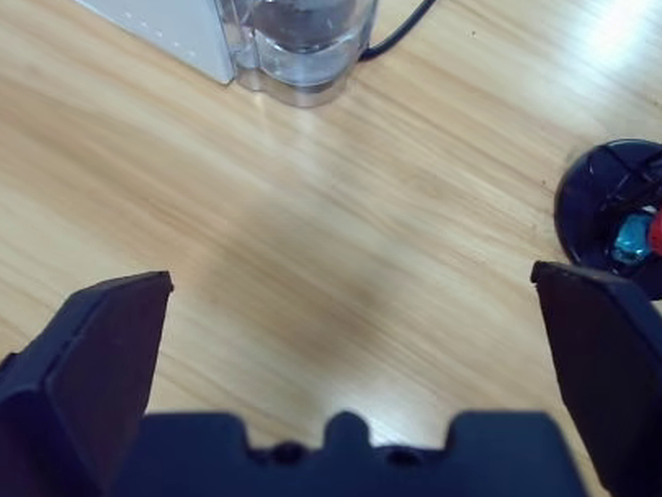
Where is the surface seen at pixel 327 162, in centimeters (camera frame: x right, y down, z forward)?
(-0.2, -5.7, 33.1)

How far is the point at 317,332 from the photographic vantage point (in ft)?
0.992

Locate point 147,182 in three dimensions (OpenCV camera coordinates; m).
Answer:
(-0.118, -0.042, 0.323)

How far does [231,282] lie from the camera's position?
1.012ft

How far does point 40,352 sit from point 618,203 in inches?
13.36

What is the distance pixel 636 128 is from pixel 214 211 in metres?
0.298

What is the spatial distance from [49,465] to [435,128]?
1.021ft

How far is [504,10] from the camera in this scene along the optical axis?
1.197ft

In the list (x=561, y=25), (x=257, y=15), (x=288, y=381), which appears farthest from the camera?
(x=561, y=25)

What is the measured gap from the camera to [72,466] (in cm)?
8.0

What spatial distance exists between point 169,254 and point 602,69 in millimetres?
328

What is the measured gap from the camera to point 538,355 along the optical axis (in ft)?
0.995

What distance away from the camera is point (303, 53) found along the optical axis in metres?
0.289

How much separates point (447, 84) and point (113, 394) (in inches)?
12.52

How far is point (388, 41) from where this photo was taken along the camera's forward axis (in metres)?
0.350

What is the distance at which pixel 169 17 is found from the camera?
29.8 cm

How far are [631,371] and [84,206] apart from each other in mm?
319

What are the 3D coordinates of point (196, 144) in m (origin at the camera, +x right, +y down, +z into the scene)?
(-0.088, -0.068, 0.331)

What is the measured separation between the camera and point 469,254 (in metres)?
0.319

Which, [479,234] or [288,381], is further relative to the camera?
[479,234]

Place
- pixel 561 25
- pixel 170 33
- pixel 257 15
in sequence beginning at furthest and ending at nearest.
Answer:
pixel 561 25
pixel 170 33
pixel 257 15

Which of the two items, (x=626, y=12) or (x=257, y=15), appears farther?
(x=626, y=12)

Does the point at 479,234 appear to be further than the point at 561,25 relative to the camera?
No
